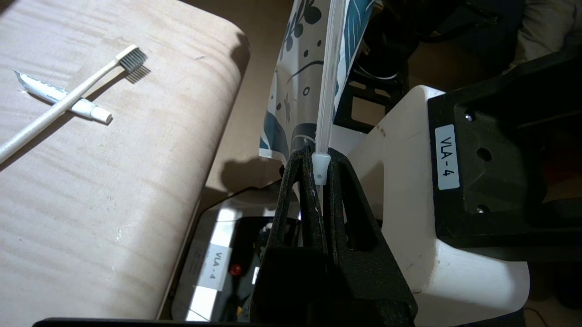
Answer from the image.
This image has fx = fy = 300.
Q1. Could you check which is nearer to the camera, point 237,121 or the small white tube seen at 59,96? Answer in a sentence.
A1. Between point 237,121 and the small white tube seen at 59,96, the one more in the foreground is the small white tube seen at 59,96.

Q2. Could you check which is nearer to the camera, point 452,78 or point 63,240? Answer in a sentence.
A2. Between point 452,78 and point 63,240, the one more in the foreground is point 63,240.

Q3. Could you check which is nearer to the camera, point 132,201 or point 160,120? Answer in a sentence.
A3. Between point 132,201 and point 160,120, the one more in the foreground is point 132,201.

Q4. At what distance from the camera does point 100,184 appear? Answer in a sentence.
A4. The estimated depth of point 100,184 from the camera is 8.9 inches.

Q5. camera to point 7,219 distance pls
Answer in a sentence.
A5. The camera's distance to point 7,219 comes out to 7.8 inches.

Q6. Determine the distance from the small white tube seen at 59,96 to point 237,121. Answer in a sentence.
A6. The real-world distance between the small white tube seen at 59,96 and point 237,121 is approximately 35.6 inches.

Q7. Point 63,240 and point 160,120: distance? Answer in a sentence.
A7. The straight-line distance between point 63,240 and point 160,120 is 4.7 inches.

